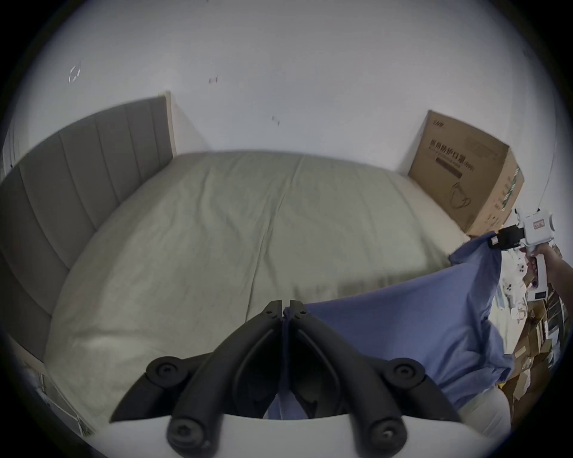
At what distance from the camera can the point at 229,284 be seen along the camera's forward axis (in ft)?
0.91

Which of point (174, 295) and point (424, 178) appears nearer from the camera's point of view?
point (174, 295)

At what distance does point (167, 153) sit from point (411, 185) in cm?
135.5

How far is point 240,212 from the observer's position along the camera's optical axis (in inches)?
16.76

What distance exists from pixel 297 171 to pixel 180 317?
24.25 inches

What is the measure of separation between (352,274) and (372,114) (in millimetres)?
900

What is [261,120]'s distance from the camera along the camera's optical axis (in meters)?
0.75

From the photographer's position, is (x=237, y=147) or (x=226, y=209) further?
(x=237, y=147)

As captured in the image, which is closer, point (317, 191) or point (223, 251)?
point (223, 251)

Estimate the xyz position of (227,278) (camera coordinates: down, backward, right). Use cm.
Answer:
(8.7, -28.5, -10.7)

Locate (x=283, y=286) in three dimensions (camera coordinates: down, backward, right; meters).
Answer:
(0.099, -0.286, -0.007)

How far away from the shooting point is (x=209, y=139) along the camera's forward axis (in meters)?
0.79

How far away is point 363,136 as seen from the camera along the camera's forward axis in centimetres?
81.3

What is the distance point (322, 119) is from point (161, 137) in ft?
2.75

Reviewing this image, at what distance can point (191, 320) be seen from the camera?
21.7 cm

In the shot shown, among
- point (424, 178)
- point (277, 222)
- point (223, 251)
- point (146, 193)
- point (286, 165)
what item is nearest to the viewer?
point (223, 251)

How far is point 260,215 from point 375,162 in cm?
89.0

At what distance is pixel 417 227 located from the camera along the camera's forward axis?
1.531 ft

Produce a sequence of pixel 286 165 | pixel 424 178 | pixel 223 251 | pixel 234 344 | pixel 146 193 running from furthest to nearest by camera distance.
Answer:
1. pixel 424 178
2. pixel 286 165
3. pixel 146 193
4. pixel 223 251
5. pixel 234 344

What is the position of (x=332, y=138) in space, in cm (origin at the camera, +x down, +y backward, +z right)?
(-50.4, -83.0, 25.5)

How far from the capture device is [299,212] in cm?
45.0

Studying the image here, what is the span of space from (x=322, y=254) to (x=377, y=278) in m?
0.13

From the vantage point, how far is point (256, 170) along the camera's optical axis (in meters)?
0.63
